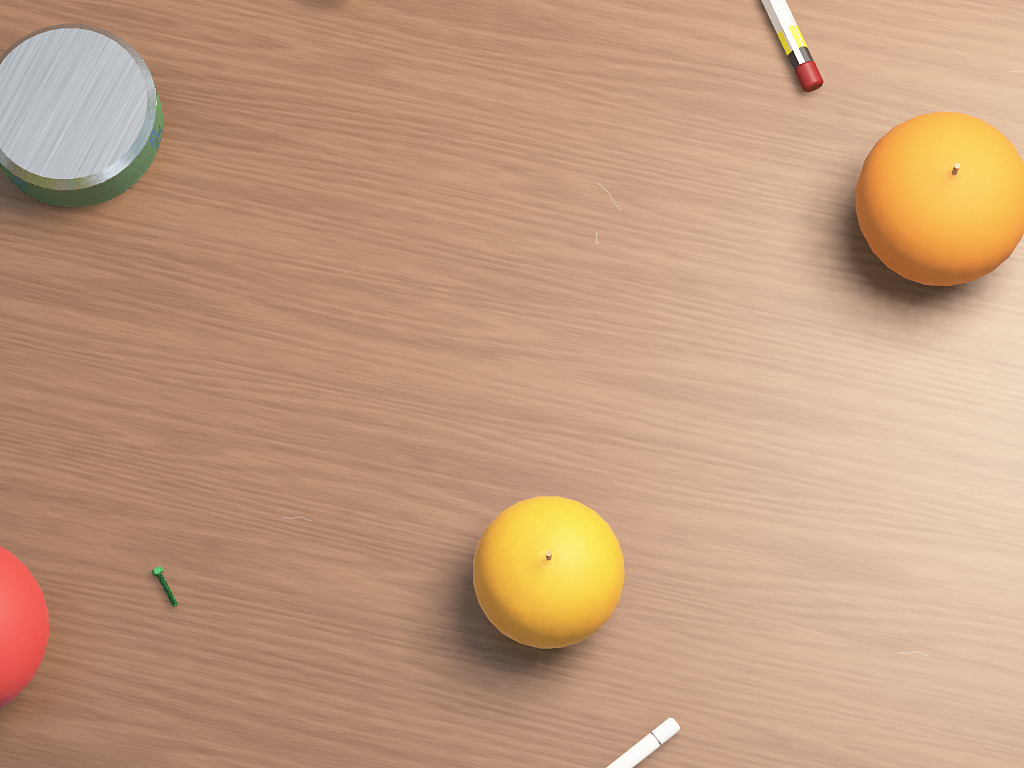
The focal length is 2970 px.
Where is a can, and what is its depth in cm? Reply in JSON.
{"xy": [76, 115], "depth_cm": 142.1}
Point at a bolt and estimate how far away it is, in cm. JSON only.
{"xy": [164, 584], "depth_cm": 139.4}
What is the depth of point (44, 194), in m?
1.426
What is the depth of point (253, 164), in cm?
145.1
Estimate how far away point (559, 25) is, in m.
1.468
